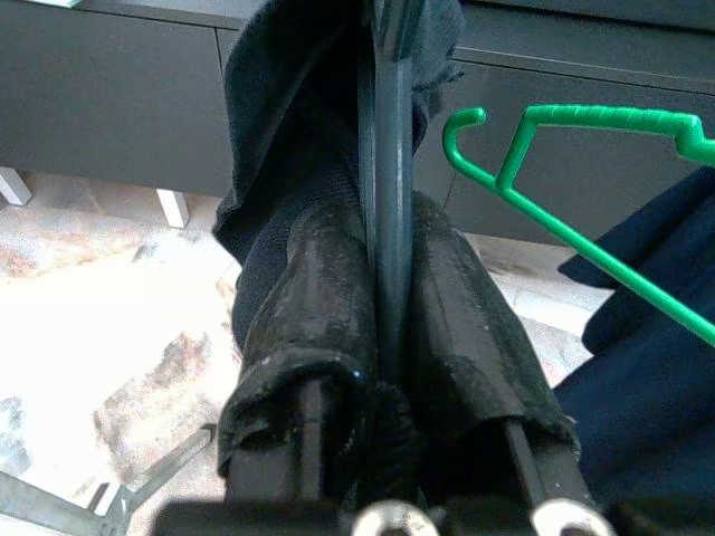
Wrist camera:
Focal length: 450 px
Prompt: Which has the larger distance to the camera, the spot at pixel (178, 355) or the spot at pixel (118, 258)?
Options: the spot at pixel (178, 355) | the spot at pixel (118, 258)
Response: the spot at pixel (118, 258)

